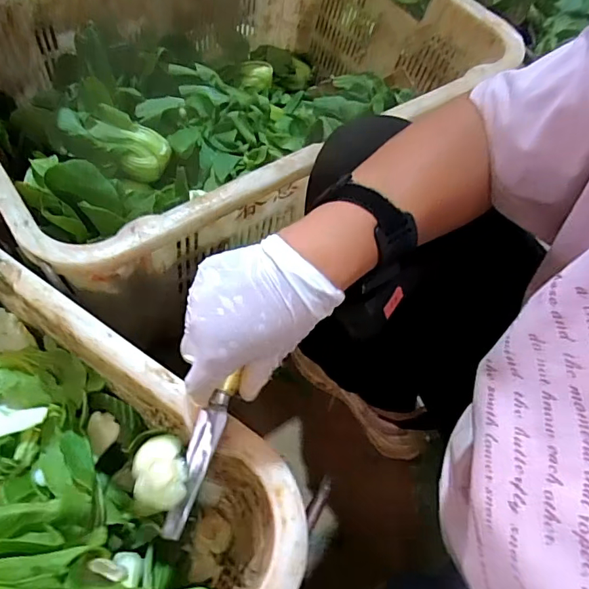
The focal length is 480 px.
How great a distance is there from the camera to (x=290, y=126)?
0.705 metres

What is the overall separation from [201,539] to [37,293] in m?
0.361

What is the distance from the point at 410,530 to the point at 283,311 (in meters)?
0.528

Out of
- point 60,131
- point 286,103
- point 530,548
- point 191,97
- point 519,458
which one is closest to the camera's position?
point 530,548

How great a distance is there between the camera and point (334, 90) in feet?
2.904

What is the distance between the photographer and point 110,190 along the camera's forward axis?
0.506 metres

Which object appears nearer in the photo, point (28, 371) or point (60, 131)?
point (28, 371)

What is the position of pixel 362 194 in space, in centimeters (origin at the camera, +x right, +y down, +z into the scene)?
(4.0, -6.6, 31.8)

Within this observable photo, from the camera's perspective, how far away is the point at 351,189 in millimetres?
319

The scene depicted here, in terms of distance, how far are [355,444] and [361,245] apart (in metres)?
0.501

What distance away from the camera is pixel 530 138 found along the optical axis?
32.1 centimetres

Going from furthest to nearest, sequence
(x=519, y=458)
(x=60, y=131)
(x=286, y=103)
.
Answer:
(x=286, y=103) > (x=60, y=131) > (x=519, y=458)

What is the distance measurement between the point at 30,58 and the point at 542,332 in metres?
0.728

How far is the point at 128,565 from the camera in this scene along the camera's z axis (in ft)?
1.545

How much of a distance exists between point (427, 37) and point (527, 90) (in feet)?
1.646

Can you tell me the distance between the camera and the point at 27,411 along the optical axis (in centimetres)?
44.5

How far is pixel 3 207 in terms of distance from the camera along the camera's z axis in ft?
1.364

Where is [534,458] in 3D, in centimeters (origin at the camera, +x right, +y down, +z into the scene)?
(11.9, 8.4, 27.5)

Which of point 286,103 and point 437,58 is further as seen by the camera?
point 286,103

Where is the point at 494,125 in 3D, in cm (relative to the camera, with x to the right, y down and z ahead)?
(13.0, -11.6, 34.2)

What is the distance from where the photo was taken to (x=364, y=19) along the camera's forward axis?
2.796 feet

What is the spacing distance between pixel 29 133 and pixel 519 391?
599 mm

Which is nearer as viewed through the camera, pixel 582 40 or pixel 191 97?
pixel 582 40
